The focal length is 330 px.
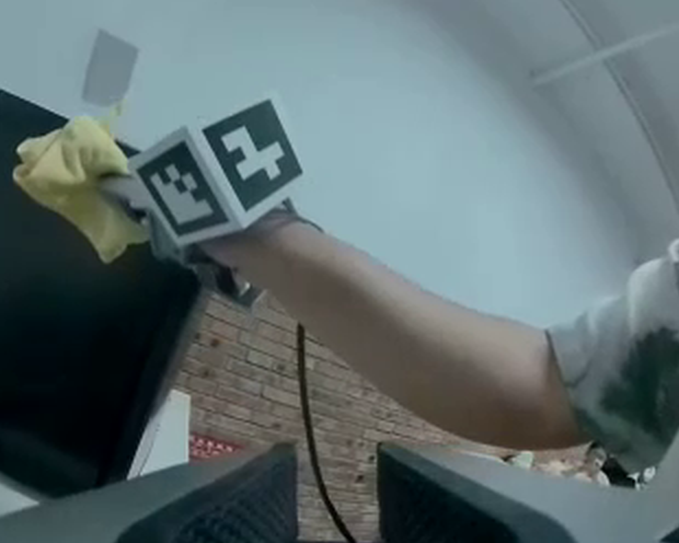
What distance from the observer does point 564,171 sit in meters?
2.076

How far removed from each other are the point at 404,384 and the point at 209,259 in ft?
0.573

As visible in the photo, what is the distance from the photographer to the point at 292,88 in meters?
1.199

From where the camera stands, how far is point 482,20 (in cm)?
173.0

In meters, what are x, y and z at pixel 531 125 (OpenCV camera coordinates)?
(1.257, -0.961, 1.900)

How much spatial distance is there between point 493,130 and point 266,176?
1942 mm

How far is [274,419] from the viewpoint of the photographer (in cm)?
132.1

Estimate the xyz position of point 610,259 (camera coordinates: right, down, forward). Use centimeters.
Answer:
(238.0, -11.4, 244.3)

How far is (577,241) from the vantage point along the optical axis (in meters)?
2.154

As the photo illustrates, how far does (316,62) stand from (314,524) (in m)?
2.126

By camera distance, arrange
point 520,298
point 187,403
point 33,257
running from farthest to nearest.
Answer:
1. point 520,298
2. point 187,403
3. point 33,257

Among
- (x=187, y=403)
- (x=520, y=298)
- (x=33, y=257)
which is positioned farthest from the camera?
(x=520, y=298)

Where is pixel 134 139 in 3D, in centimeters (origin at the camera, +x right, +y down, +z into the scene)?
(-68.1, -44.5, 95.7)

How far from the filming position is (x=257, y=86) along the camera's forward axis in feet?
3.728

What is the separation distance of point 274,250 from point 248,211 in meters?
0.041

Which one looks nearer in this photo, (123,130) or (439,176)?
(123,130)

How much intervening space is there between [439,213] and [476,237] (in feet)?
0.923

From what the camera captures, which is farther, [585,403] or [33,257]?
[33,257]

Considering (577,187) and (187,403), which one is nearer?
(187,403)

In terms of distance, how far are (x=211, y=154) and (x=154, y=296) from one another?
10.54 inches

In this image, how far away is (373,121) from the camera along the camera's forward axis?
136.0 centimetres

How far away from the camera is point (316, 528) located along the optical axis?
139.0 cm

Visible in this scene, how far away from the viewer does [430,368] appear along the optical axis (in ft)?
0.716
